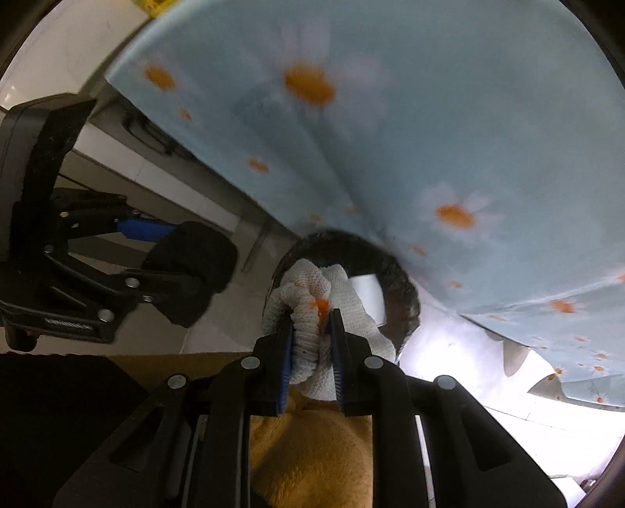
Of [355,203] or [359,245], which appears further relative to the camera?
[359,245]

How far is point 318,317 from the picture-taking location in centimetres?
11.0

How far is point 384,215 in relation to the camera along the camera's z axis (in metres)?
0.176

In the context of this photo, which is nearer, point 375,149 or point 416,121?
point 416,121

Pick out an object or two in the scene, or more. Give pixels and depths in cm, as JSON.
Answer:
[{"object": "white glove", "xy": [313, 313], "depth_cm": 10.9}]

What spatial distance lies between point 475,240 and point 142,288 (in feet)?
0.631

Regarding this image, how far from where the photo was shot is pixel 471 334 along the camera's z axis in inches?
27.45

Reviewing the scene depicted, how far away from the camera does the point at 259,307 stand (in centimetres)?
96.8

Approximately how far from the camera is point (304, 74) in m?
0.066

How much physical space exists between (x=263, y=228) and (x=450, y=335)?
864 millimetres

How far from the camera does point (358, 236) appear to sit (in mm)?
352

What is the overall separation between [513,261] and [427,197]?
72 millimetres

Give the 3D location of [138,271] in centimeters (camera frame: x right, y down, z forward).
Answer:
(-9.9, 0.7, 11.3)

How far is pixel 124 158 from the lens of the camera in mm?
490

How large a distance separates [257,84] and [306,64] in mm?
32

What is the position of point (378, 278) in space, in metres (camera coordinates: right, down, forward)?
(0.116, 0.031, 0.394)

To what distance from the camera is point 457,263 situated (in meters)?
0.172

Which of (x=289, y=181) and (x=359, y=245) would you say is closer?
(x=289, y=181)
